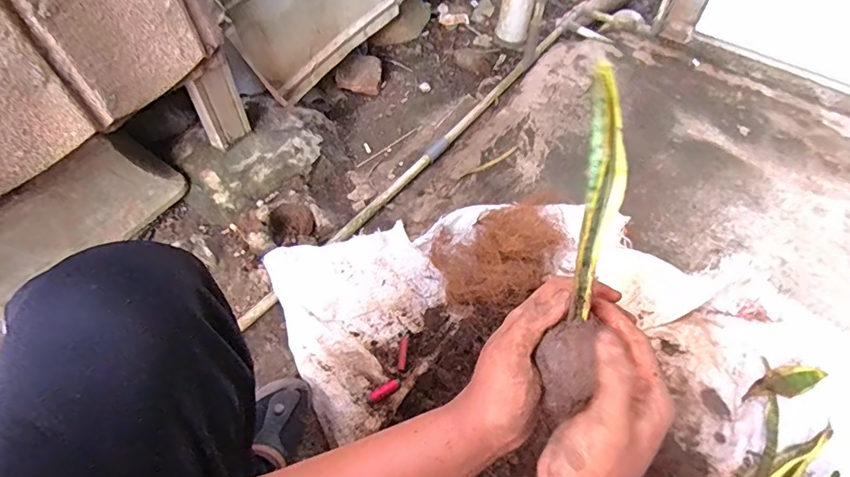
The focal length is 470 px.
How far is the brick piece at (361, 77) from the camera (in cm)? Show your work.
Opposite edges: (334, 75), (382, 75)
True size ≈ 12.1 cm
Size in the image = 382 - 334 = 48 px
Depth = focal length × true size / size in the image = 470 × 12.1 / 48 = 118.5 cm
